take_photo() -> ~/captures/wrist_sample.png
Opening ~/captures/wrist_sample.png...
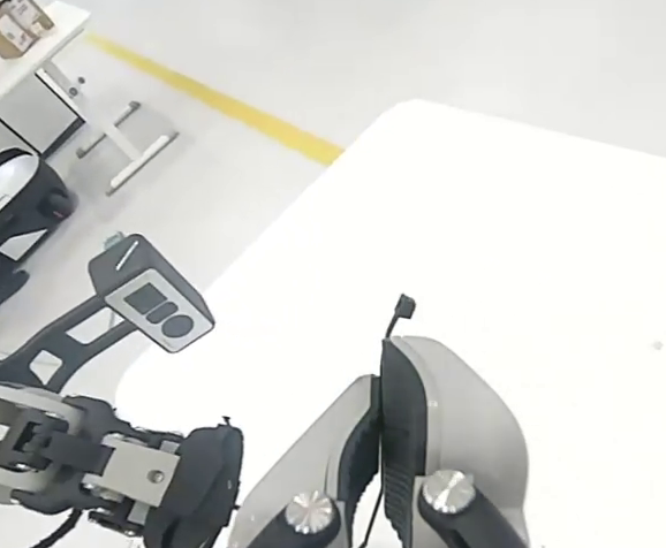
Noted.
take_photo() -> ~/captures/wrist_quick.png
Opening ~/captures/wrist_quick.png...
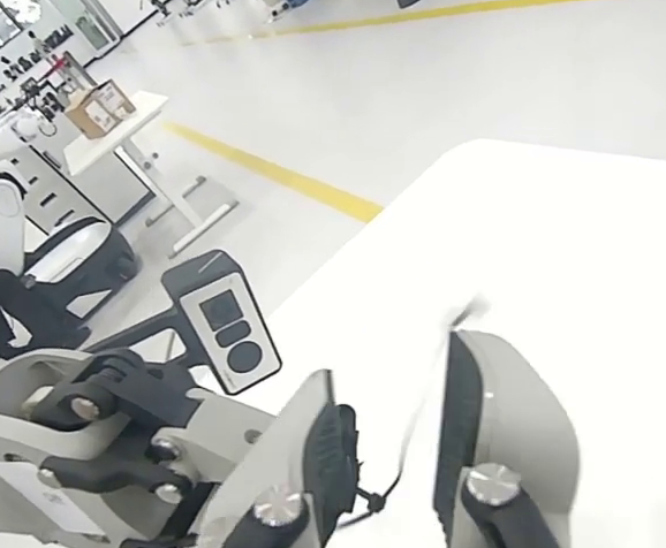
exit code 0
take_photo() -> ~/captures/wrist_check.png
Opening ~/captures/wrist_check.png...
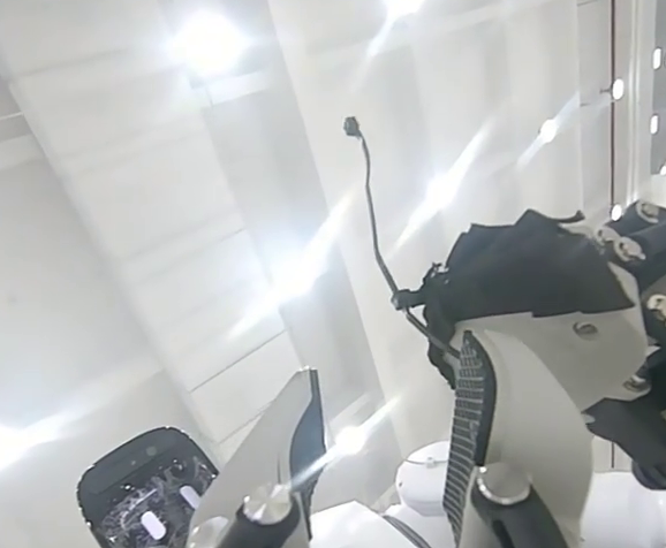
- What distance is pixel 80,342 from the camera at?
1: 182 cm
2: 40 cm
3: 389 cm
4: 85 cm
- 3
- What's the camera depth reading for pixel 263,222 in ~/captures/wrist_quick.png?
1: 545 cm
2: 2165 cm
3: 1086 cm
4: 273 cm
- 4
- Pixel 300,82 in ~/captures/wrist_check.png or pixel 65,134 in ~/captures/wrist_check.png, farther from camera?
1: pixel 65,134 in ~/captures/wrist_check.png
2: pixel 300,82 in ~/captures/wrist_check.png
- 2
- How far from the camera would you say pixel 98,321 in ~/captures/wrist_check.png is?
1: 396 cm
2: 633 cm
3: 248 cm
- 1
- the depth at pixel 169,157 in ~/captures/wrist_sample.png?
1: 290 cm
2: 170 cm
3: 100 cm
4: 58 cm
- 1
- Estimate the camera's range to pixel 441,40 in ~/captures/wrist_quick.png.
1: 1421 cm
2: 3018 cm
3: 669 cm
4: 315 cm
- 4
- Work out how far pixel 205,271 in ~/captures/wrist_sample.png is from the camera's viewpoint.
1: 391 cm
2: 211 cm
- 2
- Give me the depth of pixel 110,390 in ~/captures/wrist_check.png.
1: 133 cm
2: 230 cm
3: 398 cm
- 3
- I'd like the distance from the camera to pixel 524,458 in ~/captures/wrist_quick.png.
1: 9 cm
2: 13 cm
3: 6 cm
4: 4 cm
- 1
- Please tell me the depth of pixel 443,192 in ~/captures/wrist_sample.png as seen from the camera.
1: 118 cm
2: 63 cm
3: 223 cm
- 2
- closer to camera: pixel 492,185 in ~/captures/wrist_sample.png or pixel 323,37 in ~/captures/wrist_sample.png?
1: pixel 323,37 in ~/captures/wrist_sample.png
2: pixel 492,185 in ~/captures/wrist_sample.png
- 2
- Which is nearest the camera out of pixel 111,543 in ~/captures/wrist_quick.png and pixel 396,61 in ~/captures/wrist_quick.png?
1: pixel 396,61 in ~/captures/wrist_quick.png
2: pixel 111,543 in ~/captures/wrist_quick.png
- 2
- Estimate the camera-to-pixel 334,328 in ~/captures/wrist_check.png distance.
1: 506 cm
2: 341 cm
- 1
